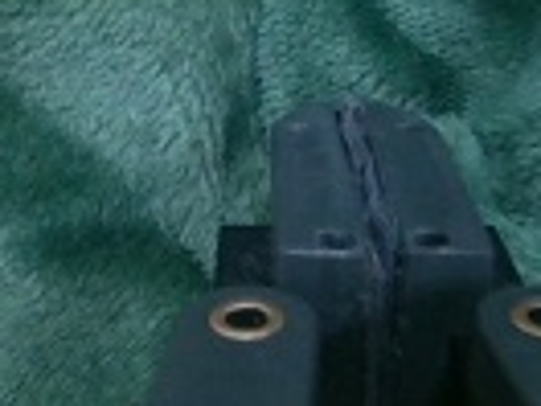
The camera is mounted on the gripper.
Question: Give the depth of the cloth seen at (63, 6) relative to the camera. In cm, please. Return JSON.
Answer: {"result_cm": 9.9}

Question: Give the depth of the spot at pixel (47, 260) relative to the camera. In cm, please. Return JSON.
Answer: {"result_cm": 9.5}

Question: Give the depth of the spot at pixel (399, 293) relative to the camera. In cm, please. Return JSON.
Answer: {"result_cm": 7.8}

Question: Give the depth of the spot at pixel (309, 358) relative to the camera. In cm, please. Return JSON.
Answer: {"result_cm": 6.8}

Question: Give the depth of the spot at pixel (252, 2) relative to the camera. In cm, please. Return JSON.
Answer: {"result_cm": 10.8}

